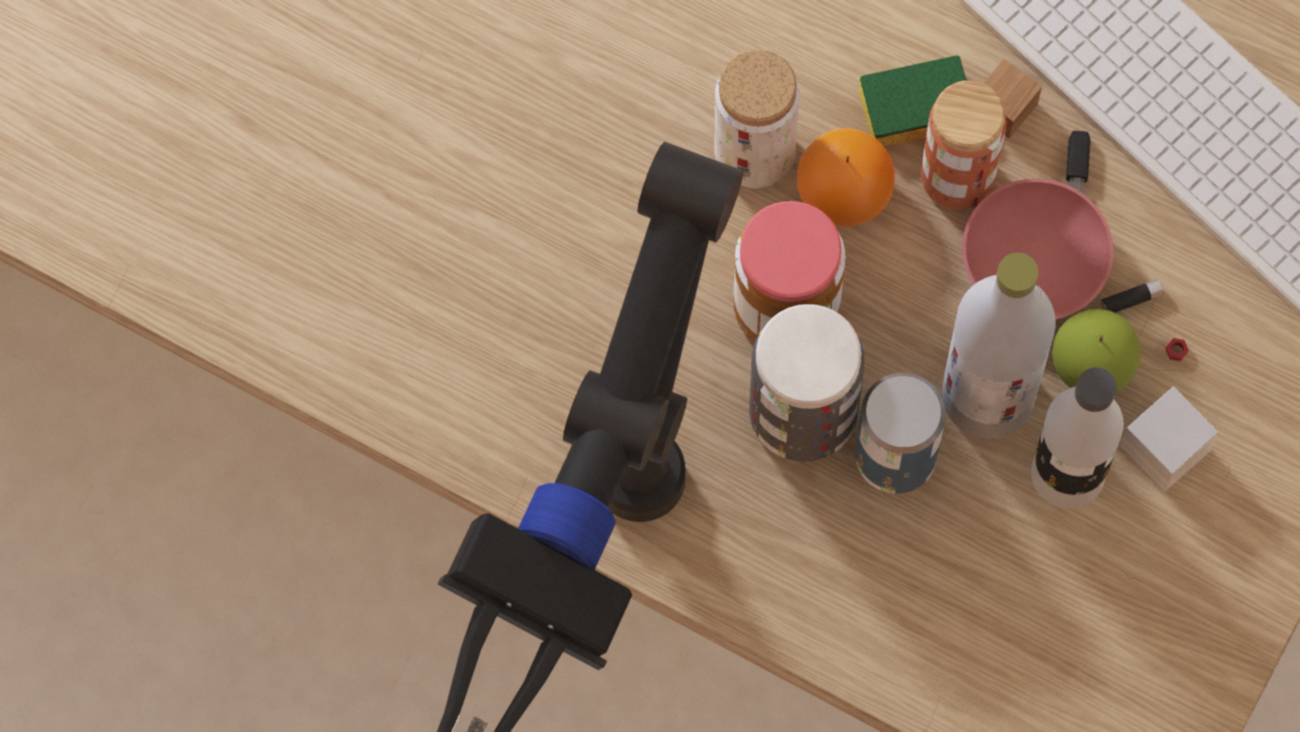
A string stretched from the can seen at (900,433) to the jar seen at (806,383) would measure 0.09 meters.
The estimated depth of the bottle seen at (998,350) from the camera is 2.95 meters.
The image puts the spot at pixel (920,480) at a depth of 3.11 meters.
Looking at the spot at pixel (631,613) and the sponge seen at (906,98), what sits nearer the lens is the sponge seen at (906,98).
In the real scene, the sponge seen at (906,98) and the bottle seen at (998,350) are separated by 0.33 meters, point to point.
The estimated depth of the can seen at (900,433) from the camera is 3.02 meters.
